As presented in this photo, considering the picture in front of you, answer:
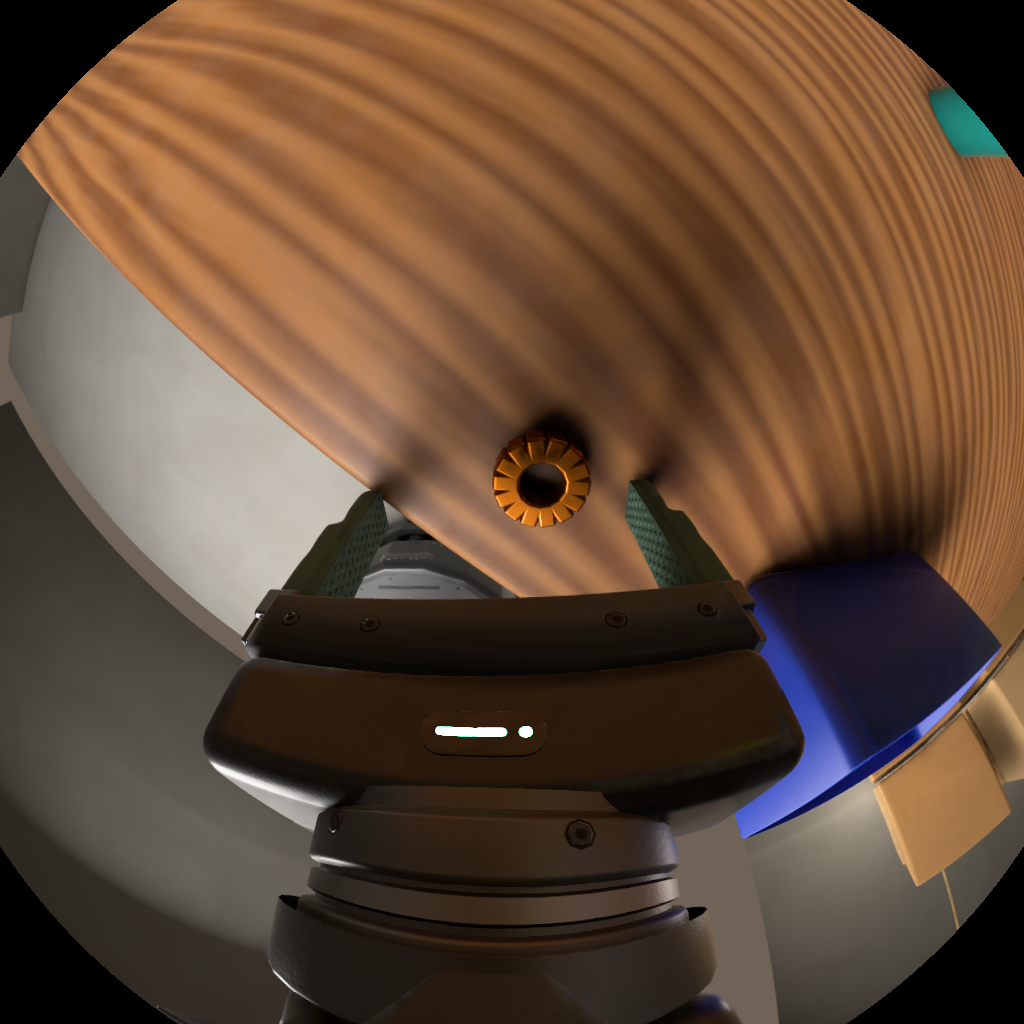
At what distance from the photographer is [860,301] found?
0.105 metres

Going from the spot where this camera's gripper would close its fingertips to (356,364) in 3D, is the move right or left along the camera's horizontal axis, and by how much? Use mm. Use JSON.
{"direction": "left", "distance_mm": 60}

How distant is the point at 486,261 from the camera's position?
0.114 metres

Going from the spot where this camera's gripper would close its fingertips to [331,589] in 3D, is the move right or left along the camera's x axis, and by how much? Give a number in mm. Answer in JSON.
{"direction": "left", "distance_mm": 56}

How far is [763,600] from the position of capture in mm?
172

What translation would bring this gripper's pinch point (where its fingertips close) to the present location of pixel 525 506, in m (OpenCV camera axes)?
(0.009, 0.001, -0.013)

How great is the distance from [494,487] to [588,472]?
38 mm

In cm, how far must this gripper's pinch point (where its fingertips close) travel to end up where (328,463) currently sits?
99.8

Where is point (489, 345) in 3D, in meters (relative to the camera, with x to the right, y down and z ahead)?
(-0.009, -0.063, 0.130)

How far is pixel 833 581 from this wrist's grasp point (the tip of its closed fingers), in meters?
0.212

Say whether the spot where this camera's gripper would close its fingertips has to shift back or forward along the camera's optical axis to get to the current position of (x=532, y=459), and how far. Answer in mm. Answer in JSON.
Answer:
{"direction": "back", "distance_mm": 23}

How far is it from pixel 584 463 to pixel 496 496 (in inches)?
1.48

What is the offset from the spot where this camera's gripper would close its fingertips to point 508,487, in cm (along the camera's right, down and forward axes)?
(0.2, -0.6, -1.7)

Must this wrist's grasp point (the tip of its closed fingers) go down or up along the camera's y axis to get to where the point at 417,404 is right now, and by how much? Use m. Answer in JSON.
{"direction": "up", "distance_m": 0.040}

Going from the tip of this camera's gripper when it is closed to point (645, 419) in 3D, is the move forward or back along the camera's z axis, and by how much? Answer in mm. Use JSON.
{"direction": "back", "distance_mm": 20}

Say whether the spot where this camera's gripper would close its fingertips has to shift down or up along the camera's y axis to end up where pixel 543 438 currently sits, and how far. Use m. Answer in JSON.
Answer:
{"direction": "up", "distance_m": 0.024}

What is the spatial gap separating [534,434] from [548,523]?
0.038 metres

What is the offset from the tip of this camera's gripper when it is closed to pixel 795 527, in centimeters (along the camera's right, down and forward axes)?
(16.9, 1.3, 0.7)

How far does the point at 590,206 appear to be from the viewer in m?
0.102

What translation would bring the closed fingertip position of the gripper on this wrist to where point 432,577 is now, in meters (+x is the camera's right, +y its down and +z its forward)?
(-0.191, 0.163, 0.712)
